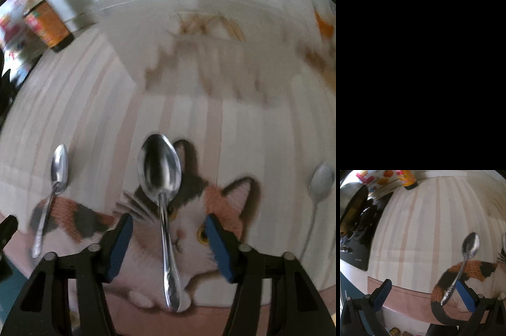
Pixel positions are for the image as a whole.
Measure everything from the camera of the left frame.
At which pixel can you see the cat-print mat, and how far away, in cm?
(224, 206), 11.8 cm

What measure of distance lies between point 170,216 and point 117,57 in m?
0.211

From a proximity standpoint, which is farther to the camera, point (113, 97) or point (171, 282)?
point (113, 97)

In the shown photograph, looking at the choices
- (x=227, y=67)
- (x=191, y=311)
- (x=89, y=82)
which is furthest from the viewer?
(x=89, y=82)

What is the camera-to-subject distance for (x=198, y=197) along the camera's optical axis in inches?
4.83

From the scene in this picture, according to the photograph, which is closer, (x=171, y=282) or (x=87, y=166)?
(x=171, y=282)

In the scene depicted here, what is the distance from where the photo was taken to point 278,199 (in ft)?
0.366

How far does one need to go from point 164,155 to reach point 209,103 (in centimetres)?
7.0

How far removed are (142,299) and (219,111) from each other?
0.188 meters

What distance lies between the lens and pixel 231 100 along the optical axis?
0.137 m

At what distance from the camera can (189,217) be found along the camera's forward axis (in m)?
0.120

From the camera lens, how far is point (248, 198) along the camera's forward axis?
117mm

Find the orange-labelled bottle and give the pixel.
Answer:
(49, 26)

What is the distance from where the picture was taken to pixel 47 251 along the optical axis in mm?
131

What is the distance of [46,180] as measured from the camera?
0.495 ft

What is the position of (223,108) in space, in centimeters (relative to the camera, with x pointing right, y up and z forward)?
(5.2, 5.6, 13.6)

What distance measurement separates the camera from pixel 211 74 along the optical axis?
14.6cm

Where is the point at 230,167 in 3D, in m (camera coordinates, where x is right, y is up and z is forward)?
(0.051, 0.000, 0.124)

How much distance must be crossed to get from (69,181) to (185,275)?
0.143 m
